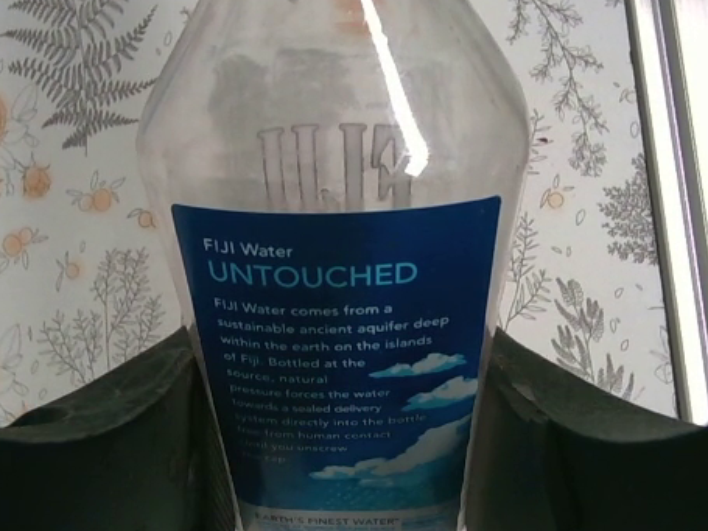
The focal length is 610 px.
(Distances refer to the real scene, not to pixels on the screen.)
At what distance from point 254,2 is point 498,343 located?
6.9 cm

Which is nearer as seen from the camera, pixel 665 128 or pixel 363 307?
pixel 363 307

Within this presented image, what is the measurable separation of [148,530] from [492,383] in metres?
0.05

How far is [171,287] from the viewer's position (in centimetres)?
33.0

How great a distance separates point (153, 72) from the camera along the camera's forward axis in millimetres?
340

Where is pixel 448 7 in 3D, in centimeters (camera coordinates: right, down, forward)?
(1.2, -3.4, 7.7)

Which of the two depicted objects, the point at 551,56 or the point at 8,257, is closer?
the point at 551,56

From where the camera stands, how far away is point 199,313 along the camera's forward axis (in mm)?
85

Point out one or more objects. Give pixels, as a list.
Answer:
- slim clear bottle (349,148)

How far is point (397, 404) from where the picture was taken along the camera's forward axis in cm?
9.1

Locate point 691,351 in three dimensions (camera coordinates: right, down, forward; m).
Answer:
(0.158, 0.040, 0.290)

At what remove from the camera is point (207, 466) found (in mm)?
98

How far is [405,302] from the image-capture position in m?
0.08

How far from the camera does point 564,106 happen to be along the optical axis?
0.997 feet

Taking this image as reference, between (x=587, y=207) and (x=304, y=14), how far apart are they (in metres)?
0.26

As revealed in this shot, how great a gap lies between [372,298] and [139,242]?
28.4 cm

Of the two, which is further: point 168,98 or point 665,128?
point 665,128

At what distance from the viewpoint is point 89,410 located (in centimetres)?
7.8
